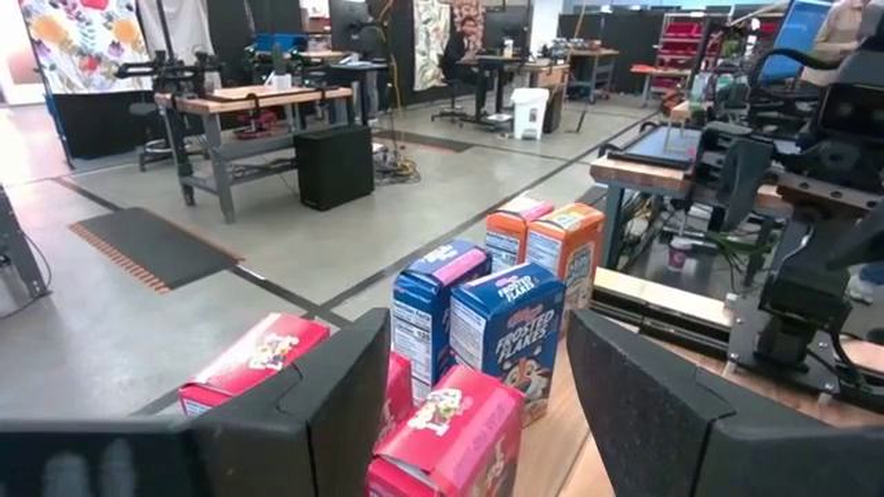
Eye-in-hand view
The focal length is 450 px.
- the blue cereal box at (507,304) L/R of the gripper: right
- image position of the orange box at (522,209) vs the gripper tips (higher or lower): higher
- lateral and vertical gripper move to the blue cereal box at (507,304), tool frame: right: 1.1 inches and down: 2.9 inches
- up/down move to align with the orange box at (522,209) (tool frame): down: 2.1 inches
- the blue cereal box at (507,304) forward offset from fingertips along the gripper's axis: 6.3 inches
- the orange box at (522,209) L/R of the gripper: right
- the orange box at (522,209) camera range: 17.0 inches
